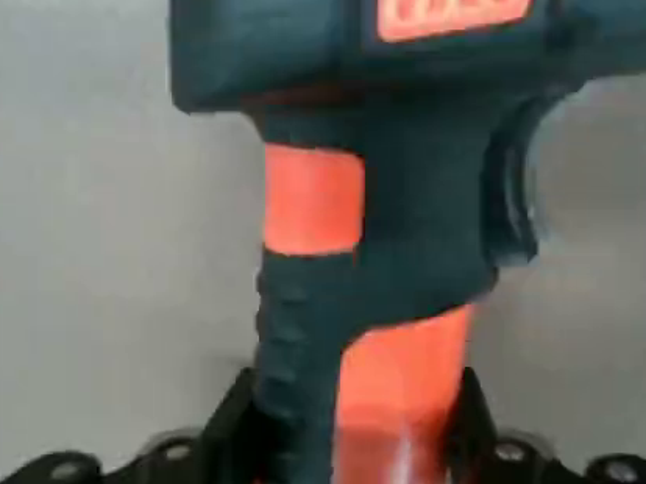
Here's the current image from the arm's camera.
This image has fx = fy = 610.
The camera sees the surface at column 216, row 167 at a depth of 161 millimetres.
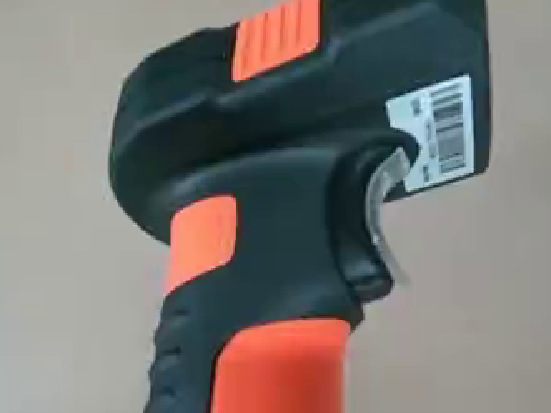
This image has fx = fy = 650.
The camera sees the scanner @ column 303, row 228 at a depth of 142 millimetres.
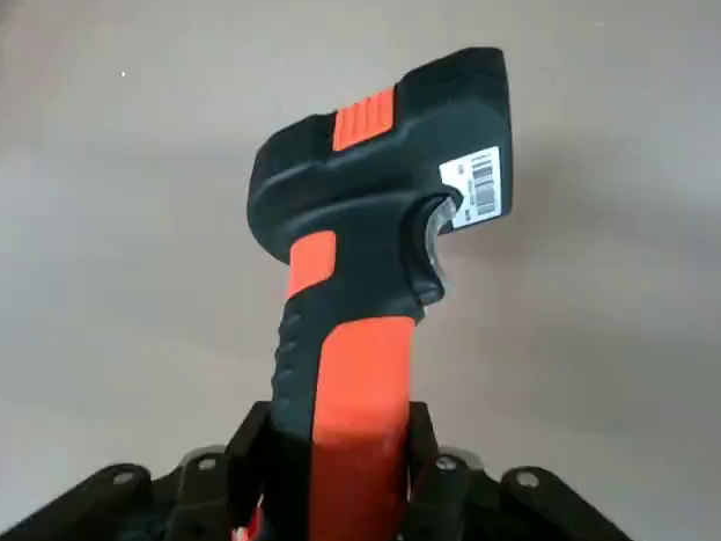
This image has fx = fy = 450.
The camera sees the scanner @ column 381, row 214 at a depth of 136 millimetres.
